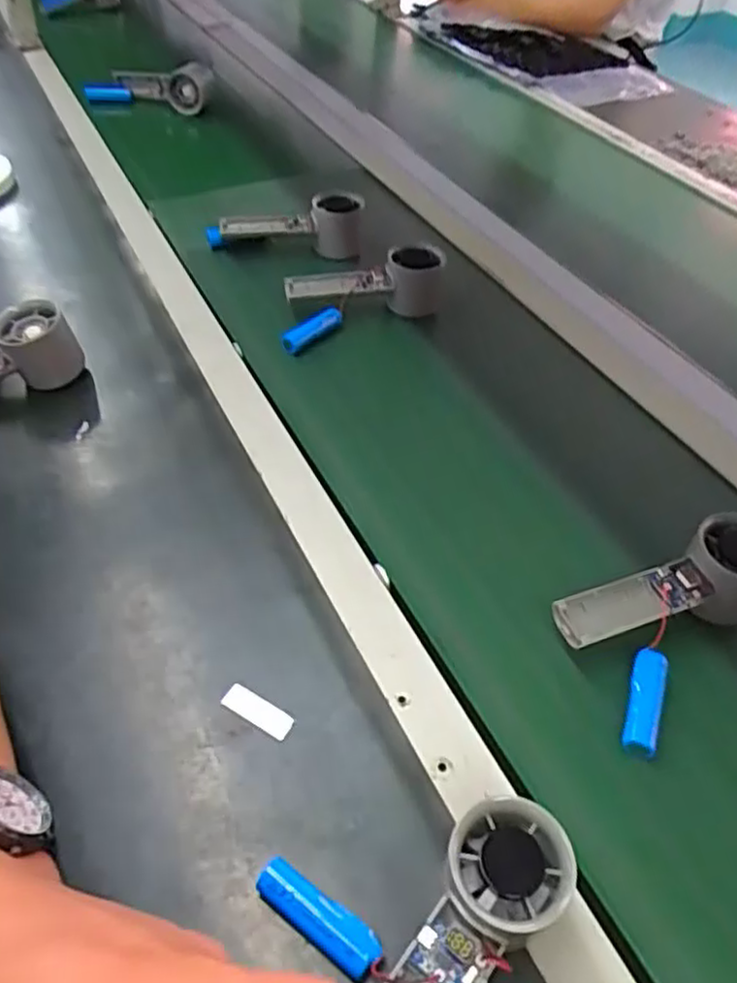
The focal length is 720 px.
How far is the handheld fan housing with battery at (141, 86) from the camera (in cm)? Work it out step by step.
Opposite edges: (84, 85), (208, 101)
Physical size ≈ 18.0 cm
Size in the image = √((208 − 84)² + (101 − 85)²) = 125 px
Depth = focal length × physical size ÷ size in the image = 720 × 18.0 ÷ 125 = 103.7 cm
